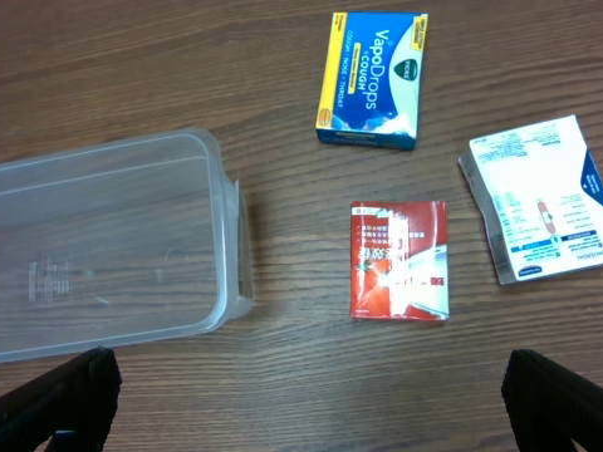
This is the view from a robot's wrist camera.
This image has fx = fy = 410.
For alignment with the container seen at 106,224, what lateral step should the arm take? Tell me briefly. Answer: 7.3 in to the left, approximately.
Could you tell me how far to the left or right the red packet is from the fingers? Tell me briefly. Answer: 2.7 in to the right or so.
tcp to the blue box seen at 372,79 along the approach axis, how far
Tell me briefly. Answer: Looks like 11.0 in.
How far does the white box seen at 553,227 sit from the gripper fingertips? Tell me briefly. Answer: roughly 9.9 in
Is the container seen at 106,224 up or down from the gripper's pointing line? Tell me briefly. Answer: Go down.
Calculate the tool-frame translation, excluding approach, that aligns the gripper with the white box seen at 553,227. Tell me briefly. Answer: Move 6.7 in to the right and 1.8 in down.
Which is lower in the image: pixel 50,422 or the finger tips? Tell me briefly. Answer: In the image, pixel 50,422 appears lower than the finger tips.
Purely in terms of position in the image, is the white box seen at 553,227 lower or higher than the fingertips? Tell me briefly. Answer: In the image, the white box seen at 553,227 appears higher than the fingertips.
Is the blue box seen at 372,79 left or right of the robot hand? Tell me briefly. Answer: My answer: right.
